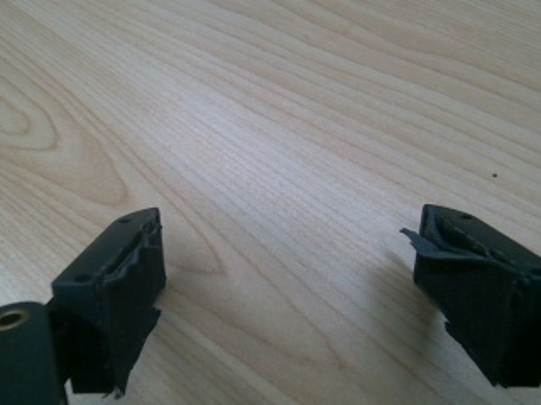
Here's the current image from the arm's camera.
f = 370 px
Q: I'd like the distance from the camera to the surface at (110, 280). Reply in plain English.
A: 6.2 cm, roughly.
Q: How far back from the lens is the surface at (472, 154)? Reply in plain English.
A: About 12.9 cm from the camera.
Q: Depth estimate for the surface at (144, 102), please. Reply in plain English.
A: Looks like 13.8 cm.
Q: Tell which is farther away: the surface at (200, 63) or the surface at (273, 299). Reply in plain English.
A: That would be the surface at (200, 63).
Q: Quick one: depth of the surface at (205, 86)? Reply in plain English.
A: Depth: 14.3 cm.
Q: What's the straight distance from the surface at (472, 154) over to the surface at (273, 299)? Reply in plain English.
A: About 8.6 cm, straight-line.
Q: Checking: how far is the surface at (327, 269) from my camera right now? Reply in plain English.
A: It's about 10.7 cm away.
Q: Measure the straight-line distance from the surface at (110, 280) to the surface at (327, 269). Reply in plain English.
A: Around 6.3 cm, point to point.
